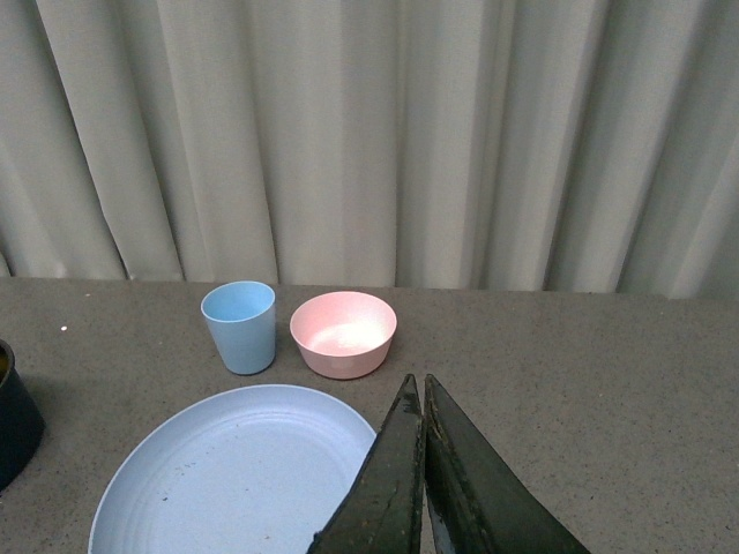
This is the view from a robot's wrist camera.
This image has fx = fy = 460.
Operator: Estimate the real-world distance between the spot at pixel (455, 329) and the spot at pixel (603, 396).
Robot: 0.180 metres
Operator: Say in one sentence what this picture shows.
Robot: A dark two-fingered gripper points towards a pale plate, a light blue cup and a pink bowl on a speckled grey-brown surface, with a dark round container at the left edge and a pale grey curtain behind.
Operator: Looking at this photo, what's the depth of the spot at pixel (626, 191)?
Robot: 0.578 metres
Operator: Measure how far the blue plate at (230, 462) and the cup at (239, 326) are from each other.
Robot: 0.129 metres
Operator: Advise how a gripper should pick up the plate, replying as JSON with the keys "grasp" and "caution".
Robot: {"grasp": "pinch the raised rim at one edge", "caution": "keep it level and avoid bumping nearby items"}
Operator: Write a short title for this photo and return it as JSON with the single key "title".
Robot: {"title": "Pastel Tableware in Front of a Grey Curtain"}
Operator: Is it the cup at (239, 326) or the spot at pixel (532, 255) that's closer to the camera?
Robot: the cup at (239, 326)
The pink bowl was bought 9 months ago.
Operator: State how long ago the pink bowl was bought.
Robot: The pink bowl was bought 9 months ago.
